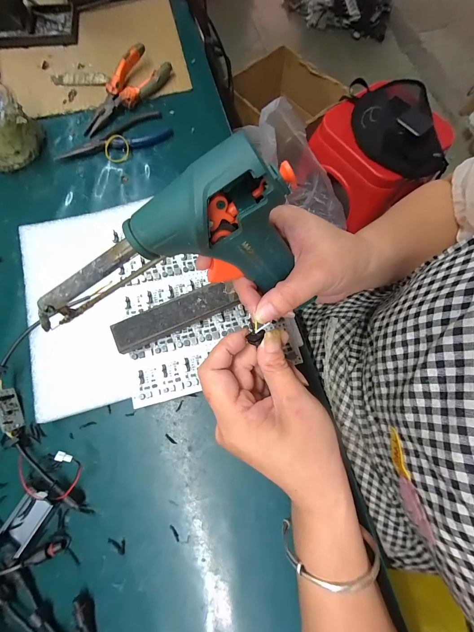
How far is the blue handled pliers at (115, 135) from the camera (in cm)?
38.2
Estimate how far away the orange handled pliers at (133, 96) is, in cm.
39.4
